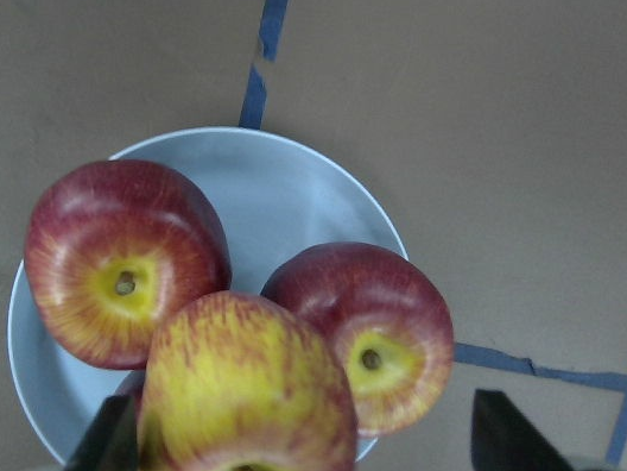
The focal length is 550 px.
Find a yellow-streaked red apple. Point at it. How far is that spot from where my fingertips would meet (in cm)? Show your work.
Where the fingertips would meet: at (301, 406), depth ≈ 16.0 cm
Yellow-streaked red apple: at (248, 410), depth ≈ 13.9 cm
Forward = object depth - fingertip depth = 13.9 - 16.0 = -2.1 cm
Right of the fingertips ≈ -1.5 cm
Down from the fingertips ≈ -0.7 cm
Total distance = sqrt(forward^2 + right^2 + down^2) = sqrt((-2.1)^2 + (-1.5)^2 + (-0.7)^2) = 2.7 cm
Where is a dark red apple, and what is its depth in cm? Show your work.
Location: (382, 315)
Edges: (317, 245), (430, 409)
Apparent span = sqrt((430 - 317)^2 + (409 - 245)^2) = 199 px
Real span ≈ 7.6 cm
Distance = focal length * real span / apparent span = 550 * 7.6 / 199 = 21.0 cm
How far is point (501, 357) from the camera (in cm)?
28.9
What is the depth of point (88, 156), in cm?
25.1
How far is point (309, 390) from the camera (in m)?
0.14
